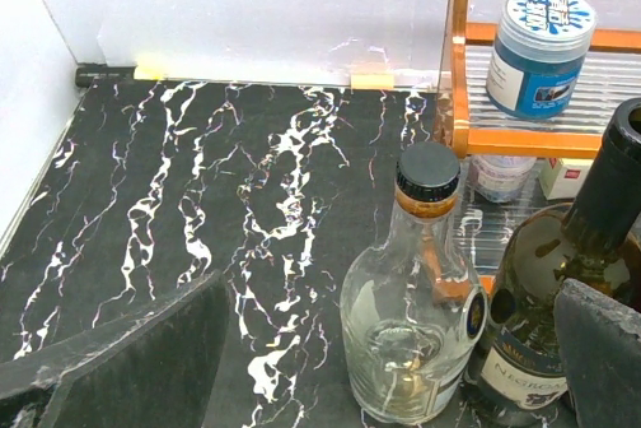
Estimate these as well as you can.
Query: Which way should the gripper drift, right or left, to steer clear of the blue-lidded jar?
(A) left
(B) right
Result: A
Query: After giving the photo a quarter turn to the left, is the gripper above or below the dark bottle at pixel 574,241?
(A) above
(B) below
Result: B
